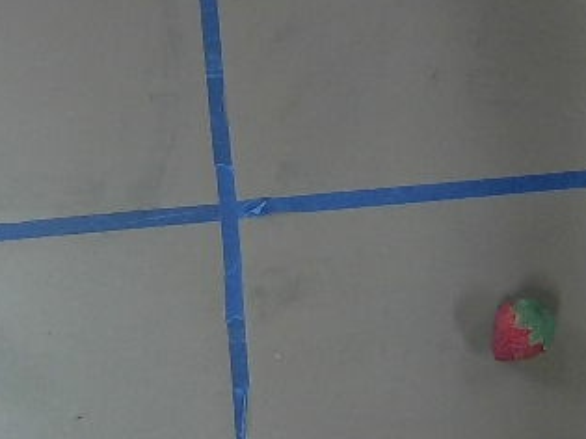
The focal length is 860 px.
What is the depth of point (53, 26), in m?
0.482
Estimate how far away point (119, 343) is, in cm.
49.0
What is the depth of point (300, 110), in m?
0.491
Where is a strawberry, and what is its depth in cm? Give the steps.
Location: (525, 324)
Edge pixels: (493, 329), (555, 329)
Apparent size = 555 - 493 = 62 px
Physical size ≈ 3.2 cm
Distance from the camera = focal length * physical size / apparent size = 860 * 3.2 / 62 = 44.4 cm
